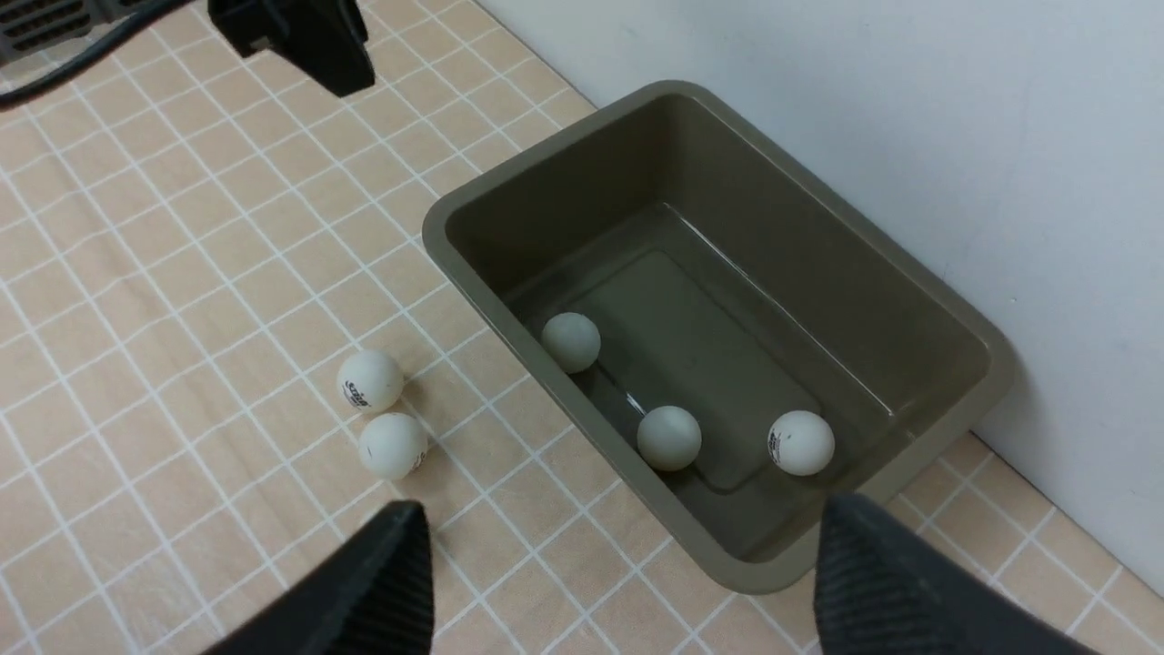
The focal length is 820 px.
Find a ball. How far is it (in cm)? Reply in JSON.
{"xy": [802, 444], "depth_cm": 49.2}
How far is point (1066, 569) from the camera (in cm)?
49.9
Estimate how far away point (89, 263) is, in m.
0.580
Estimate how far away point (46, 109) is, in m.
0.653
